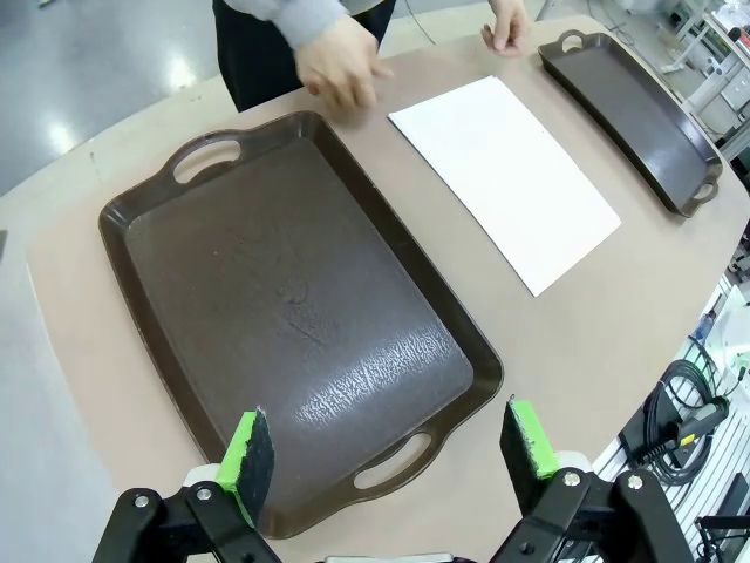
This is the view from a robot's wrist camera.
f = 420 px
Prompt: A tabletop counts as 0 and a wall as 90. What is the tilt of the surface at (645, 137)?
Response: 0 degrees

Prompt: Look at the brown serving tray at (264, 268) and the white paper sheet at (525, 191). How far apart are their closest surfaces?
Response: 4 inches

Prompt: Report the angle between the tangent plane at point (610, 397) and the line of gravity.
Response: 90 degrees

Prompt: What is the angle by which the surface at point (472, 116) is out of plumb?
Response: 90 degrees

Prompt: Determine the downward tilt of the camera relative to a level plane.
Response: 67 degrees

